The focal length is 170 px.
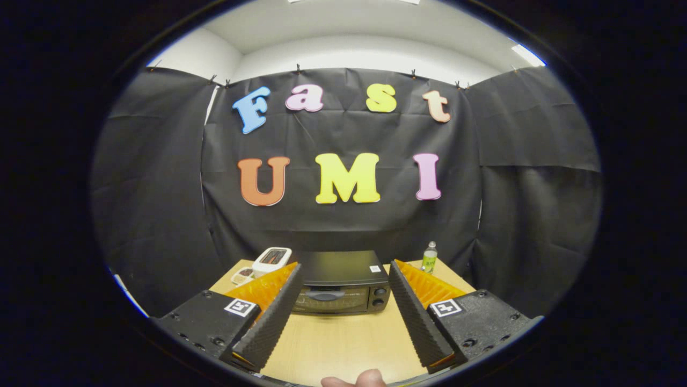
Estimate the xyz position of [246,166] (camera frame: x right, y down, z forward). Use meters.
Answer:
(-0.571, -0.188, 0.829)

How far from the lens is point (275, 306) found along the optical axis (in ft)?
0.232

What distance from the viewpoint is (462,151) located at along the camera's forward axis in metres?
0.908

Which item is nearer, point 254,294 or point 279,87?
point 254,294

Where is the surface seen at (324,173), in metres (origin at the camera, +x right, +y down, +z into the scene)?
(-0.123, -0.135, 0.898)

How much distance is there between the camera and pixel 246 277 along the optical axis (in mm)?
577

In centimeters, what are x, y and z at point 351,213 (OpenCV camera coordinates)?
(1.7, 10.1, 90.5)

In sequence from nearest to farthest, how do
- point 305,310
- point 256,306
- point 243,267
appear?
point 256,306
point 305,310
point 243,267

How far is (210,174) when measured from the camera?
2.505 feet

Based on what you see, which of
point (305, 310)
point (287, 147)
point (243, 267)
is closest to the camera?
point (305, 310)

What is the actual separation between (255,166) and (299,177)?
10.62 inches

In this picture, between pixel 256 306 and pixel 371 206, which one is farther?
pixel 371 206

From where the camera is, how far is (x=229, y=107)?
2.585 feet

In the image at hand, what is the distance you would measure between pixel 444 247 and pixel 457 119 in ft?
3.231

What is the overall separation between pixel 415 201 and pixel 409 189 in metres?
0.086

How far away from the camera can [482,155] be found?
0.888 meters

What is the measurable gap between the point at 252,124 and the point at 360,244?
1.012m

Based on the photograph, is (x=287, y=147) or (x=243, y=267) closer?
(x=243, y=267)

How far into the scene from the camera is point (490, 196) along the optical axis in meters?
0.831

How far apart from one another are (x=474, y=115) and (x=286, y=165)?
137.1 centimetres

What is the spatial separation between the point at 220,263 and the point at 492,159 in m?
1.909

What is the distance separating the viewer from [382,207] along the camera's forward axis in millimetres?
916

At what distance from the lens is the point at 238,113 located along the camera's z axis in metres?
0.807
